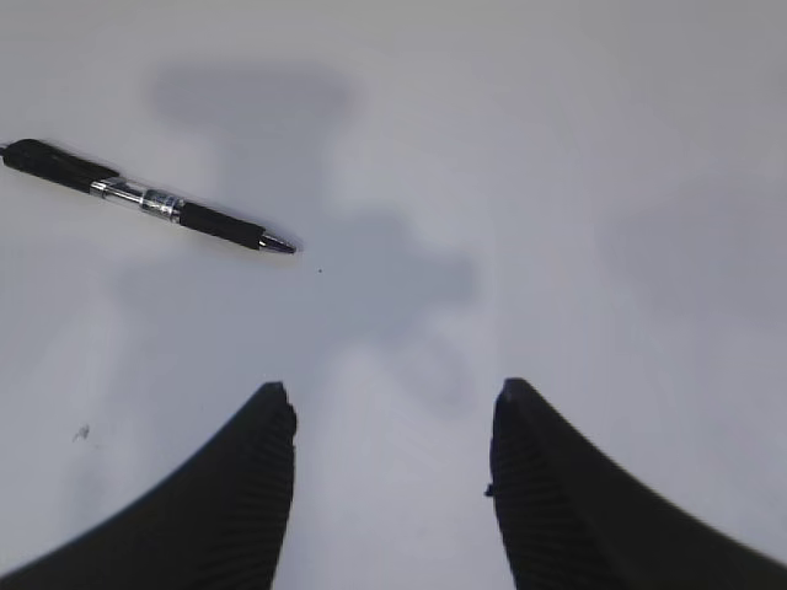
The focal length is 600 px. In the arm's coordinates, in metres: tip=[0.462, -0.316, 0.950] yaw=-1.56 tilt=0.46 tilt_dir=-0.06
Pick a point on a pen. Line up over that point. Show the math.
Pen: pixel (31, 156)
Spot straight below the gripper: (370, 335)
Offset right in the image ≈ -0.155 m
Offset up in the image ≈ 0.084 m
Image right, in the arm's axes = (cos(yaw), sin(yaw)) = (cos(-1.56), sin(-1.56)) = (0.011, -1.000)
Image up, in the arm's axes = (-sin(yaw), cos(yaw)) = (1.000, 0.011)
Move = offset right · image right + offset up · image up = -0.155 · (0.011, -1.000) + 0.084 · (1.000, 0.011) = (0.082, 0.156) m
New position = tip + move = (0.462, -0.316) + (0.082, 0.156) = (0.544, -0.160) m
Distance to move = √(0.082² + 0.156²) = 0.176 m
Lined up before the move (within 0.02 m)? 0.176 ≥ 0.02, so no
